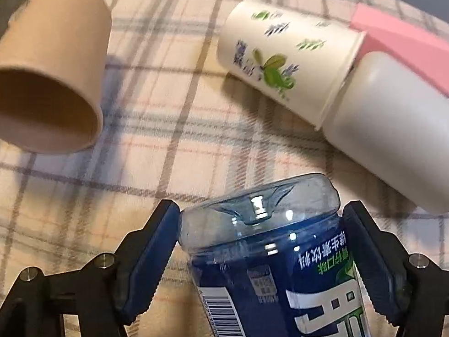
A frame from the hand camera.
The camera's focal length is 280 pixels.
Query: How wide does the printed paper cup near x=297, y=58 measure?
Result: About 5.5 cm.
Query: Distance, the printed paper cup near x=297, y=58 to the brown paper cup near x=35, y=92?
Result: ~18.3 cm
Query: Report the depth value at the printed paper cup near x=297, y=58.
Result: I'd say 15.2 cm.
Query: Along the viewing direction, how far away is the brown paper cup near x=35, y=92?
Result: Roughly 15.4 cm.
